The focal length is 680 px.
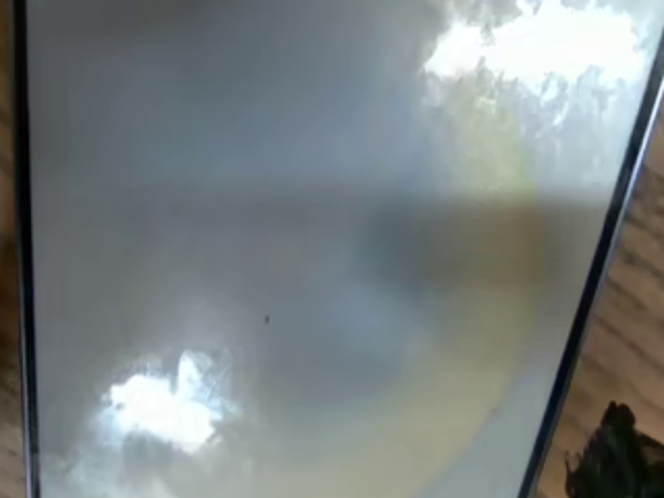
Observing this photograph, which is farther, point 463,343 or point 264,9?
point 463,343

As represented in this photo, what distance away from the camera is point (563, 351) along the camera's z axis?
106mm

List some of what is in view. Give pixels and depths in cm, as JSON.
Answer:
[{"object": "blue screen", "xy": [314, 218], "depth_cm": 9.3}]

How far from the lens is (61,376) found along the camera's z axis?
99 millimetres

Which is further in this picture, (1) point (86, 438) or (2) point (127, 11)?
(1) point (86, 438)

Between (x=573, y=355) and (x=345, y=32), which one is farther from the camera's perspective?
(x=573, y=355)

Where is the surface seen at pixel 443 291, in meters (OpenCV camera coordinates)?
(0.016, 0.006, 0.099)

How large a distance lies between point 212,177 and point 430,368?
0.044m

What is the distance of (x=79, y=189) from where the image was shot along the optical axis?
0.290ft

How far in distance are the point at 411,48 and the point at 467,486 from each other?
7.1cm

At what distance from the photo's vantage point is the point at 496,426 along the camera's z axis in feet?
0.359

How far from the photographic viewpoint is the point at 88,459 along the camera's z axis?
0.346 ft

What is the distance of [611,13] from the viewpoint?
85mm

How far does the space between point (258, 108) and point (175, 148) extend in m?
0.012

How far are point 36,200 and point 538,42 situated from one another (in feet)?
0.226

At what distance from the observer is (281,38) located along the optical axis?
3.26 inches

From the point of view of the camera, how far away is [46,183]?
8.8 cm

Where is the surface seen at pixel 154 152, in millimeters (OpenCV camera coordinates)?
(-23, -13, 87)
